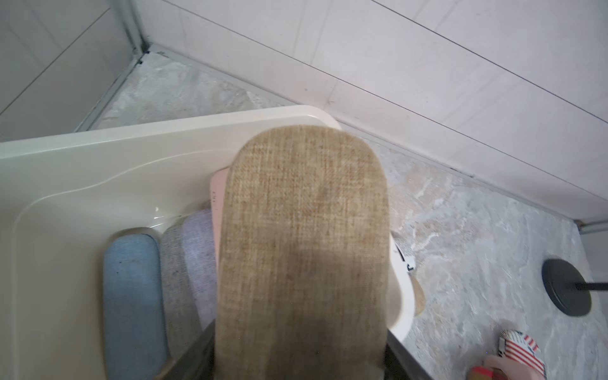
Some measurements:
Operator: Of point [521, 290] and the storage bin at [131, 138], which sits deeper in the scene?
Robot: point [521, 290]
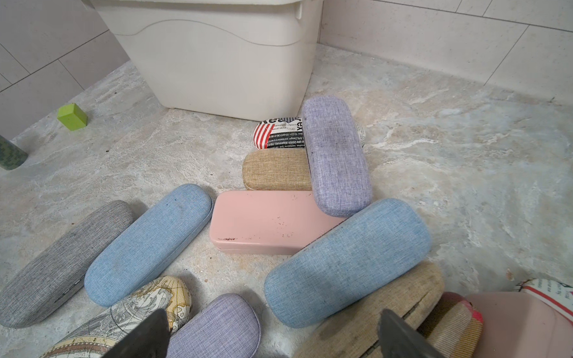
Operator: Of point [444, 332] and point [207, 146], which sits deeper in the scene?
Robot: point [207, 146]
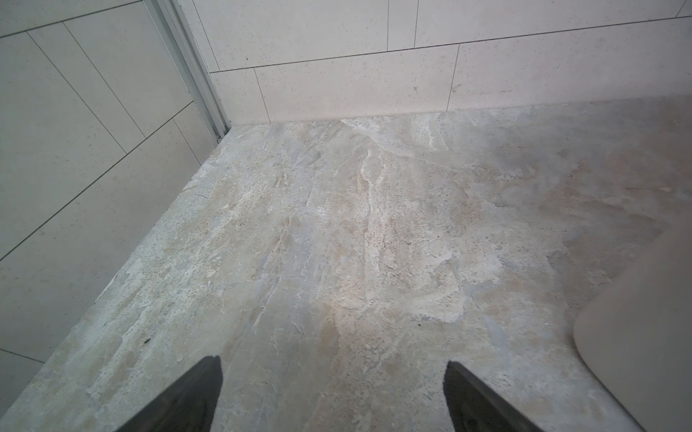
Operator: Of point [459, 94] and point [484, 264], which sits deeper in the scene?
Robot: point [459, 94]
